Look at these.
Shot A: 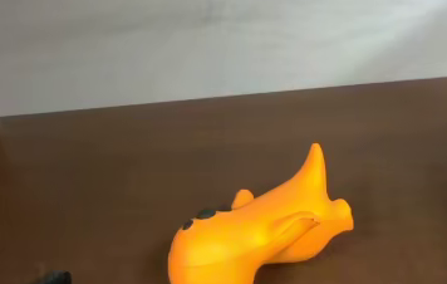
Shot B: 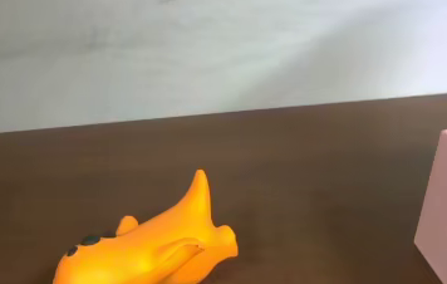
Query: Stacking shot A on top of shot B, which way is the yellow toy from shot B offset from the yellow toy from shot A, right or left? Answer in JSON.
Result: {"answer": "left"}
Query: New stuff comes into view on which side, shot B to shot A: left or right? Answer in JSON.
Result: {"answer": "left"}
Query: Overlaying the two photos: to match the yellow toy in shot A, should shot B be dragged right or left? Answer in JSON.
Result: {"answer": "right"}
